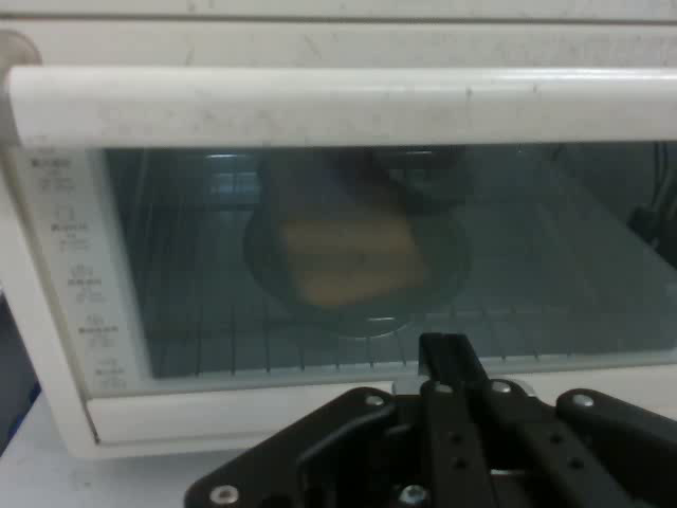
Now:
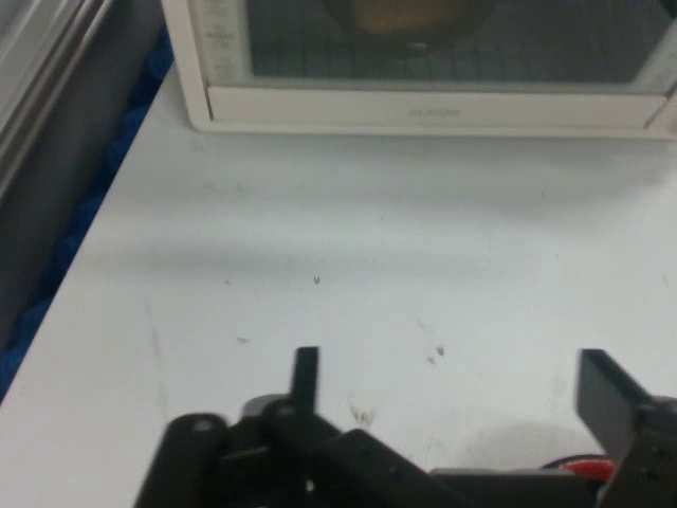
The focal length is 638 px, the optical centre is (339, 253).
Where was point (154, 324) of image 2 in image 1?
out of view
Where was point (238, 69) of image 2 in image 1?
[131, 372]
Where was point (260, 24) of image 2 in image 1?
[159, 310]
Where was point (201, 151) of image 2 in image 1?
[85, 487]
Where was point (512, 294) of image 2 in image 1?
out of view
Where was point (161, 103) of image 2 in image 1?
[36, 418]
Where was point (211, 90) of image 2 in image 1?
[91, 404]
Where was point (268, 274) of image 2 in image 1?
out of view
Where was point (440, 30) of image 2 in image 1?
[409, 297]
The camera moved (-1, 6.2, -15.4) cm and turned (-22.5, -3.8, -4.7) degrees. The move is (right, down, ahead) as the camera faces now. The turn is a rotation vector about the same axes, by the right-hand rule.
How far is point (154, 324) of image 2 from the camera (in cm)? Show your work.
Same point in image 1: out of view, so can't triangulate
Depth by eye ≈ 52.2 cm
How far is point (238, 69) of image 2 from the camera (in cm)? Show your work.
Same point in image 1: (131, 372)
Lens distortion: small
Without the rotation = (131, 372) rotated by (22.5, 3.8, 4.7) degrees = (177, 103)
Parallax in x = 177 - 238 = -61 px
Pixels from centre = 177 - 339 = -162 px
Depth = (focal length * move right - pixels from centre * move ahead) / parallax = (638 * (-1) - (-162) * (-15.4)) / (-61) = (-638 - 2494.8) / (-61) = -3132.8 / (-61) = 51.4 cm
